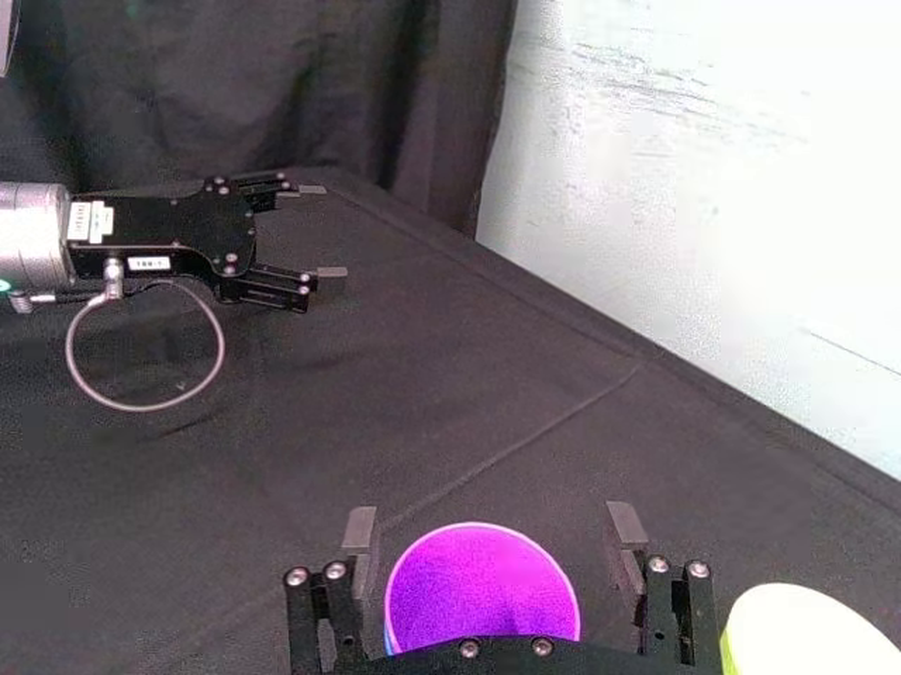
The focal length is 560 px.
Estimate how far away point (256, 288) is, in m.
0.321
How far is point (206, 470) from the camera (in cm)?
33.1
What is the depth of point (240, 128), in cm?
71.9
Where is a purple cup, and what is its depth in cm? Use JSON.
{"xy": [473, 577], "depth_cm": 21.5}
